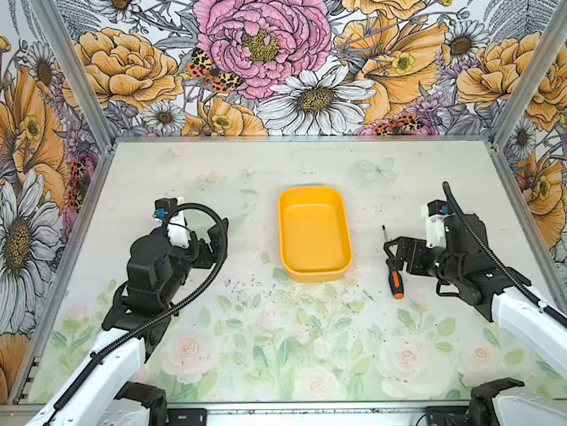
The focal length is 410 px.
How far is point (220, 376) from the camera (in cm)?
81.4
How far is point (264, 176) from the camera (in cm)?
115.8
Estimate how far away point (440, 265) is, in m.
0.735
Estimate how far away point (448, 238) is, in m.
0.702
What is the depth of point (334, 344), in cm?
85.9
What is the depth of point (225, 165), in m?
1.155
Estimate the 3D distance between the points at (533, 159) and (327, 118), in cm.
57.6
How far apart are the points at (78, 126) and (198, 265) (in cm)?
63.1
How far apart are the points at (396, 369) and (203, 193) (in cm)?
63.5
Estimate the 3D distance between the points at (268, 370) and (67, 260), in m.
0.585
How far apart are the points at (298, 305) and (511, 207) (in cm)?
64.2
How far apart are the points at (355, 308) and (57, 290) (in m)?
0.706
